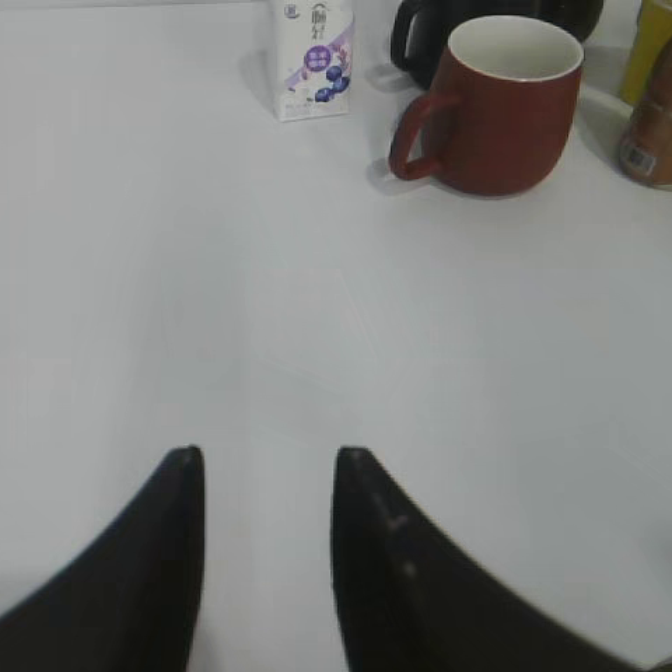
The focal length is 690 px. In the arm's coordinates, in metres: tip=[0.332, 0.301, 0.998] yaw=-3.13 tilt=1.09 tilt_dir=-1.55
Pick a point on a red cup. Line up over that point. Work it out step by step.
Red cup: at (506, 105)
Where the gripper would land: below the image
Error right in the image ~ 0.140 m
Error up in the image ~ 0.294 m
Image right, in the arm's axes = (cos(yaw), sin(yaw)) = (cos(-3.13), sin(-3.13)) = (-1.000, -0.012)
Image up, in the arm's axes = (-sin(yaw), cos(yaw)) = (0.012, -1.000)
Move = error right * image right + error up * image up = 0.140 * (-1.000, -0.012) + 0.294 * (0.012, -1.000) = (-0.136, -0.296) m
New position = tip + move = (0.332, 0.301) + (-0.136, -0.296) = (0.196, 0.005) m
Length of the move = sqrt((-0.136)**2 + (-0.296)**2) = 0.326 m
Already lined up (within 0.02 m)? 0.326 >= 0.02, so no
